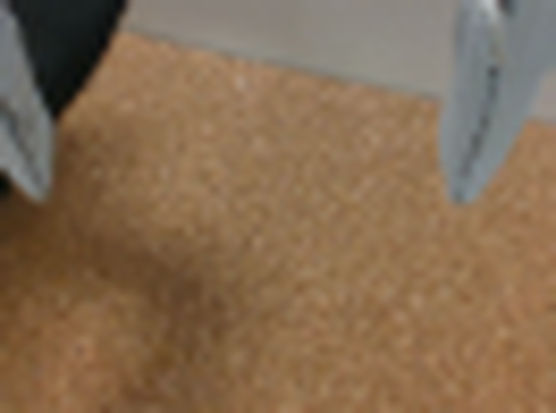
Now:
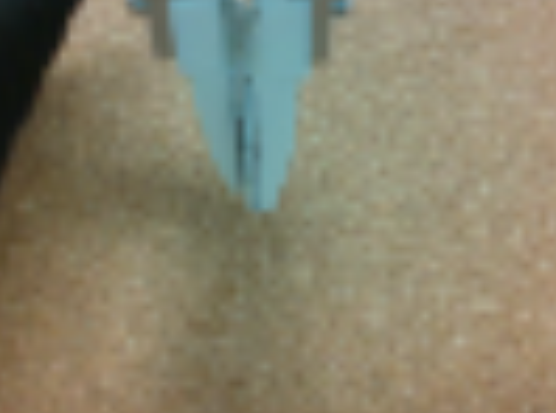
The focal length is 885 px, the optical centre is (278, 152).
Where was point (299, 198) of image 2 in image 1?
[249, 284]
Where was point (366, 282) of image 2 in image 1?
[289, 375]
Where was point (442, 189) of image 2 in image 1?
[378, 297]
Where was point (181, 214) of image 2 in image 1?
[141, 283]
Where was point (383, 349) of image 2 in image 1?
out of view
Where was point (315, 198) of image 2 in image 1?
[264, 286]
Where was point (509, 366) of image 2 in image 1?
out of view
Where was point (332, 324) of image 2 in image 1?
[249, 409]
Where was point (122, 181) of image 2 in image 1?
[97, 243]
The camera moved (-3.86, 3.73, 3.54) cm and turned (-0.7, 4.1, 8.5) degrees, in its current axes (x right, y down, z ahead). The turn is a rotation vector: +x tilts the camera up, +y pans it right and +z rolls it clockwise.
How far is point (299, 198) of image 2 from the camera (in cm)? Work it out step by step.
In image 1: (249, 284)
Lens distortion: small
With the camera's turn undone = (249, 284) rotated by (0.7, -4.1, -8.5) degrees = (205, 281)
Disparity in x = 205 − 299 = -94 px
Pixels from centre = 205 − 278 = -73 px
Depth = (focal length × move right − pixels from centre × move ahead) / disparity = (885 × (-3.86) − (-73) × 3.54) / (-94) = (-3416.1 − (-258.42)) / (-94) = -3157.68 / (-94) = 33.6 cm
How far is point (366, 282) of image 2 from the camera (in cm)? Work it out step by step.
In image 1: (289, 375)
Lens distortion: small
With the camera's turn undone = (289, 375) rotated by (0.7, -4.1, -8.5) degrees = (258, 364)
Disparity in x = 258 − 366 = -108 px
Pixels from centre = 258 − 278 = -20 px
Depth = (focal length × move right − pixels from centre × move ahead) / disparity = (885 × (-3.86) − (-20) × 3.54) / (-108) = (-3416.1 − (-70.8)) / (-108) = -3345.3 / (-108) = 31.0 cm
